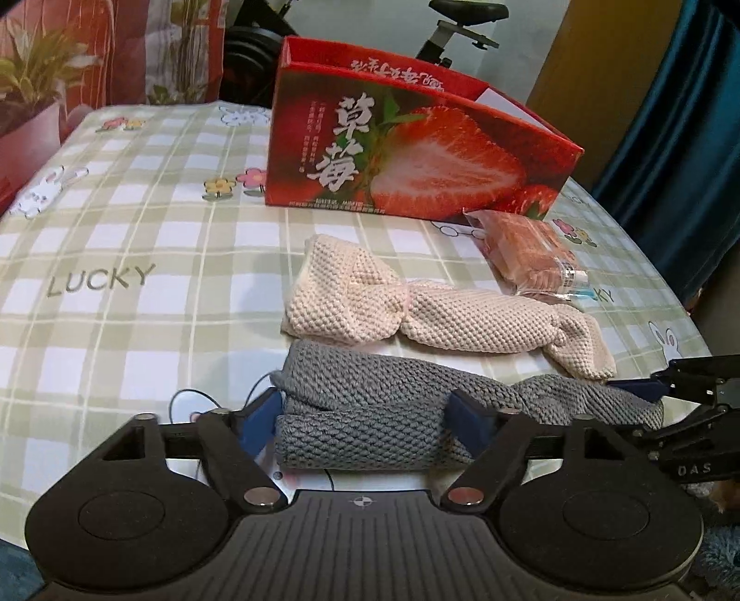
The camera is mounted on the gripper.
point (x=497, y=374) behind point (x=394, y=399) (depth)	7.3 cm.
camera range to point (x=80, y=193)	24.0 cm.
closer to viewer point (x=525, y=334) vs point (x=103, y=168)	Point (x=525, y=334).
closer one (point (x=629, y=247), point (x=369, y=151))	Point (x=369, y=151).
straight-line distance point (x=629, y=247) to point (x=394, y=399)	57.2 cm.
